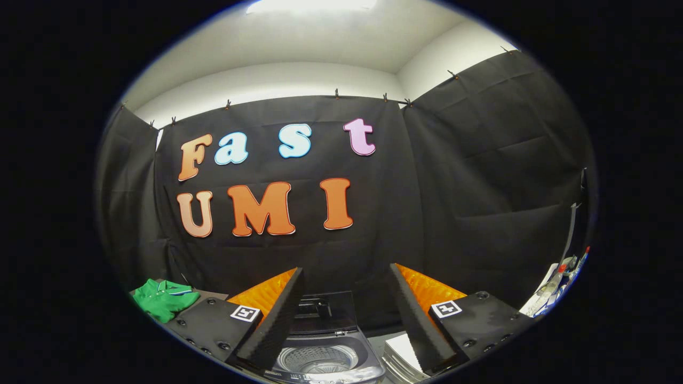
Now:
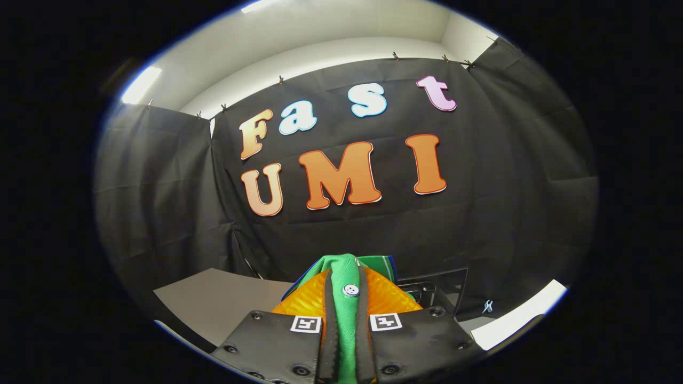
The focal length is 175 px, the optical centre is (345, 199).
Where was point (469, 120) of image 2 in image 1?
[385, 164]
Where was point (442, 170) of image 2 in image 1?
[350, 210]
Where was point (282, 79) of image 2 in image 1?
[229, 103]
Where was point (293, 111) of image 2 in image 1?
[230, 141]
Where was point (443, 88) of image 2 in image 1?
[367, 132]
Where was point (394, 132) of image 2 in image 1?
[310, 175]
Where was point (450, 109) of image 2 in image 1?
[367, 154]
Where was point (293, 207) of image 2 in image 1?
[221, 232]
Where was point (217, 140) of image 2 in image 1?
[160, 153]
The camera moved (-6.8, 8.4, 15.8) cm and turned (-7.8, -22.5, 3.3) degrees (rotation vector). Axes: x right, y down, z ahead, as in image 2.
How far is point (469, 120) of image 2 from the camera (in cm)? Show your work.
Same point in image 1: (385, 164)
Lens distortion: too large to triangulate
Depth ~ 67.7 cm
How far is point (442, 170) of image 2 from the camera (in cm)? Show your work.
Same point in image 1: (350, 210)
Lens distortion: too large to triangulate
Depth ~ 73.7 cm
